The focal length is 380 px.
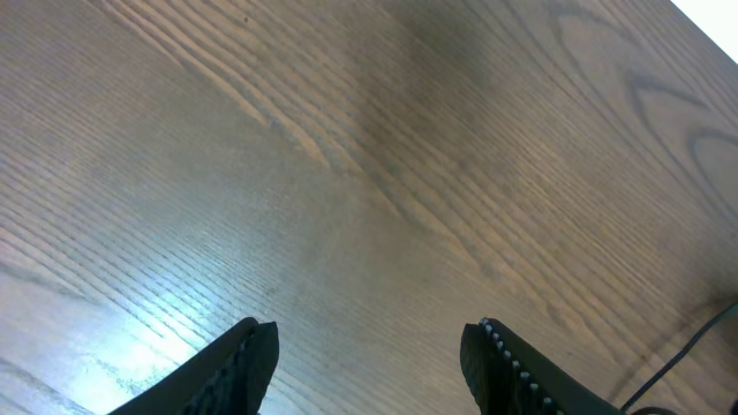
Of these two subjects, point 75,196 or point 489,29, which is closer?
point 75,196

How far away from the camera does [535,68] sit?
357 mm

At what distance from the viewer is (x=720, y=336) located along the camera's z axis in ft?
1.316

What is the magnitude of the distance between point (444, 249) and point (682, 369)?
0.298 meters

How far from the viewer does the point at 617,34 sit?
1.238 feet

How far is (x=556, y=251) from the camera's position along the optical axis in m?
0.359

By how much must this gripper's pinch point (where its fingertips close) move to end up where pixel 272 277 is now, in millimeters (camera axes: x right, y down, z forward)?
(-79, 22, 209)

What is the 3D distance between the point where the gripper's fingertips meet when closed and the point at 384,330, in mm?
239

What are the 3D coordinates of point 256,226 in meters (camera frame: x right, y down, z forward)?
(-0.093, 0.015, 0.302)

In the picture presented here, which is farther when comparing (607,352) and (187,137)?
(607,352)

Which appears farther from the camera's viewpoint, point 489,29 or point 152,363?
point 489,29

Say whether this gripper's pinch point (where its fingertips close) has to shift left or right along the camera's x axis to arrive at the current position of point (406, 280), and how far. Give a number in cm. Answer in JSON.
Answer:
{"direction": "right", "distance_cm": 3.1}

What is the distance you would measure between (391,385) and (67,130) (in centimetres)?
32.5

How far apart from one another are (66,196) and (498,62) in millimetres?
374

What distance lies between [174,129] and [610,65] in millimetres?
412

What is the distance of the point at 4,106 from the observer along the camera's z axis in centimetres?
26.6

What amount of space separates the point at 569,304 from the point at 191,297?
34.0 cm

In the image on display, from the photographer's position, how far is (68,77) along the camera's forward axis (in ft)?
0.899

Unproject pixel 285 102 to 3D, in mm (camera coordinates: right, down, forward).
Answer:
(-71, -87, 307)

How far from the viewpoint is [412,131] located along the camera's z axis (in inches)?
12.99

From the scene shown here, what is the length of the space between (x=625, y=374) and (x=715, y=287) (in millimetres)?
143

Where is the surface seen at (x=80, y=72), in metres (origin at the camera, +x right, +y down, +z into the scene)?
(-0.217, -0.101, 0.276)

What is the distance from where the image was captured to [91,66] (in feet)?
0.910

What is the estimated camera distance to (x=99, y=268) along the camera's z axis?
0.278m

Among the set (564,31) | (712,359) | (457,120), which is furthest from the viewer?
(712,359)

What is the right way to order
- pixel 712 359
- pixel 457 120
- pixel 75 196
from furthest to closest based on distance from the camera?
pixel 712 359 → pixel 457 120 → pixel 75 196

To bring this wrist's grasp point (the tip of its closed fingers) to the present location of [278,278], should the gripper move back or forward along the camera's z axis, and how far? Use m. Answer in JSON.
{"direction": "forward", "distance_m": 0.210}
